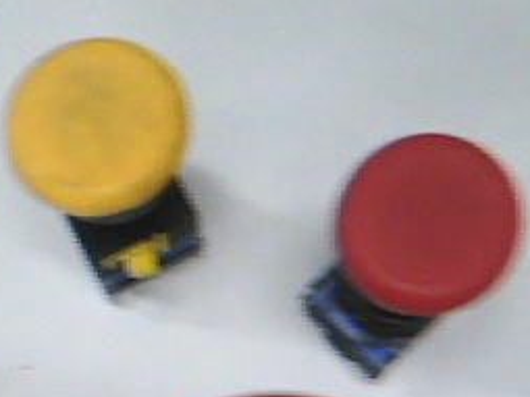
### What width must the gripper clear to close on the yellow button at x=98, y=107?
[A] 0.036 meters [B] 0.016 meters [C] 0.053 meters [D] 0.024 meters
A

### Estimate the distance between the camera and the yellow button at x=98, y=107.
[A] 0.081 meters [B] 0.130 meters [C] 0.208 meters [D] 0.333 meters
C

